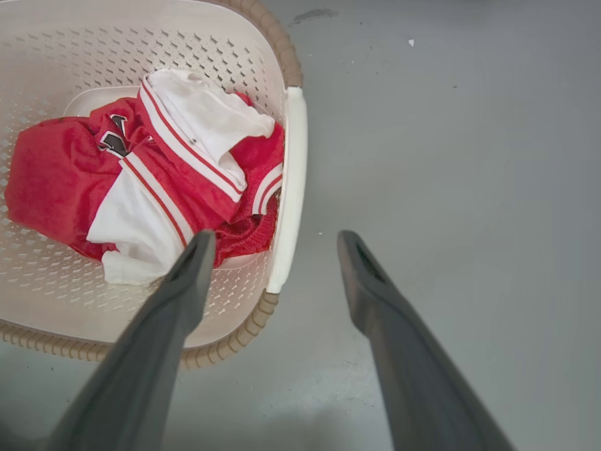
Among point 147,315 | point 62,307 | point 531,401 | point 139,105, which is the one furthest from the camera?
point 531,401

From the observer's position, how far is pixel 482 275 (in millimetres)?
362

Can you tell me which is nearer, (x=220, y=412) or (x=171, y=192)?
(x=171, y=192)

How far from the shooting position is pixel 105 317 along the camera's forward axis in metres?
0.240

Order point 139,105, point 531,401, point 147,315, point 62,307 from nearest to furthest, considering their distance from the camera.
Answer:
point 147,315 < point 62,307 < point 139,105 < point 531,401

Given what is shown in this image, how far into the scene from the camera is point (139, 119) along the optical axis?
0.995 ft

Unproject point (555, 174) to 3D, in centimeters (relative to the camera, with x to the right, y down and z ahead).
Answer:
(27.3, -5.5, 35.4)

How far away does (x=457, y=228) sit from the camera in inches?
14.18

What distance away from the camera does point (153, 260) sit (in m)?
0.293

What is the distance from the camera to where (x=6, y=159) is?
0.283 m

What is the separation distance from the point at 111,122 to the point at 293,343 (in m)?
0.315

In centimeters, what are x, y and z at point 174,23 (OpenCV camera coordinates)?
(-9.6, -15.3, 22.4)

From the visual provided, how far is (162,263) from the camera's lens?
291 millimetres

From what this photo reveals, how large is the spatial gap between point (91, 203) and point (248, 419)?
31.3 cm

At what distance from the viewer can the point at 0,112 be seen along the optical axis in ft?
0.876

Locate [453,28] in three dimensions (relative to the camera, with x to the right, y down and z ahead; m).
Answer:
(0.162, -0.210, 0.342)

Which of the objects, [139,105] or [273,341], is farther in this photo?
[273,341]

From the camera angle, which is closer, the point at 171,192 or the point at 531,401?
the point at 171,192

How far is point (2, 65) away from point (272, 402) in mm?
451

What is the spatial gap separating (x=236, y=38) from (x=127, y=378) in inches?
9.28

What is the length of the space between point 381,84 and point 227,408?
1.391ft

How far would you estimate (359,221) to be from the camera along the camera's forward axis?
36.3cm

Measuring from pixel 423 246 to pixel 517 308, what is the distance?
124 mm
